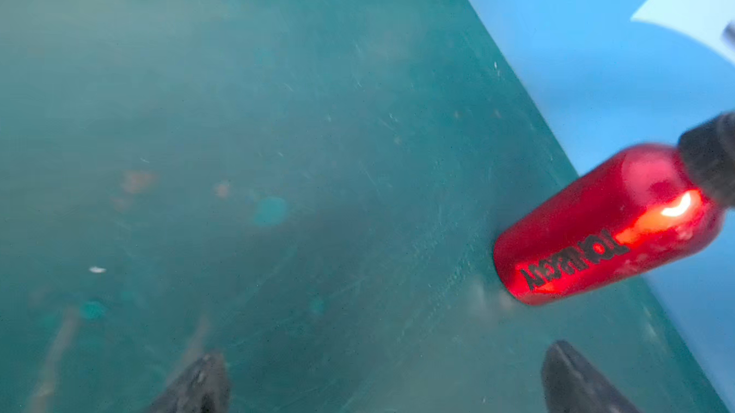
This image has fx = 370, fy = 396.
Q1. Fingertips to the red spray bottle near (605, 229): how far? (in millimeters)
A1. Approximately 122 millimeters

